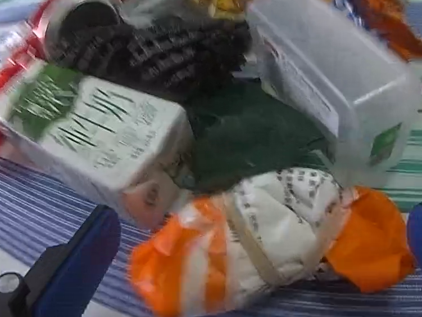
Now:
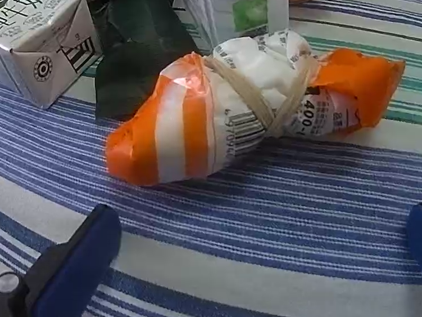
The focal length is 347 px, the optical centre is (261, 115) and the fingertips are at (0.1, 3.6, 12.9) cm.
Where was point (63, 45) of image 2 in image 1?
[164, 163]
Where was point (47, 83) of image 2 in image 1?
[154, 208]
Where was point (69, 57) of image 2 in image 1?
[171, 173]
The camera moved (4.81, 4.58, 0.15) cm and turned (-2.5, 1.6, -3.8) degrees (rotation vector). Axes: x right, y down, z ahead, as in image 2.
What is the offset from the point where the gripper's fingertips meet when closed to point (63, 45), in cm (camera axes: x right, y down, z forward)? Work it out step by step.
In image 1: (164, 163)
Lens distortion: too large to triangulate
Depth by eye ≈ 14.1 cm
Right of the camera ≈ -9.3 cm
Down from the camera ≈ -3.3 cm
From the fingertips = (right, down, depth) - fingertips = (-9.3, -3.3, 14.1) - (0.1, 3.6, 12.9) = (-9.4, -6.9, 1.2) cm
Would the fingertips close on that exact spot? no
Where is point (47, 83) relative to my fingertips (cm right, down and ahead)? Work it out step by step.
In image 1: (154, 208)
Lens distortion: too large to triangulate
Depth by eye ≈ 14.0 cm
Right of the camera ≈ -10.1 cm
Down from the camera ≈ -1.5 cm
From the fingertips = (right, down, depth) - fingertips = (-10.1, -1.5, 14.0) - (0.1, 3.6, 12.9) = (-10.2, -5.1, 1.1) cm
Would the fingertips close on that exact spot? no
